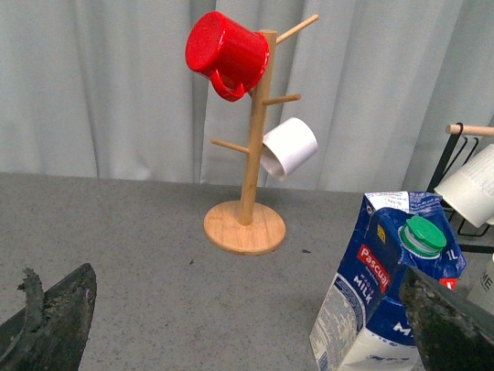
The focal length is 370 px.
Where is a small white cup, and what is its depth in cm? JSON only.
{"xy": [289, 147], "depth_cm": 49.7}
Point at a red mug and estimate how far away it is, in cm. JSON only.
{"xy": [225, 49], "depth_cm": 37.4}
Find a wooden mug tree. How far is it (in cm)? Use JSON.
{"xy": [247, 214], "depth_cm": 56.1}
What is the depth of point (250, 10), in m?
0.536
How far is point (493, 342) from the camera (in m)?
0.070
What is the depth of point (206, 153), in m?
0.659
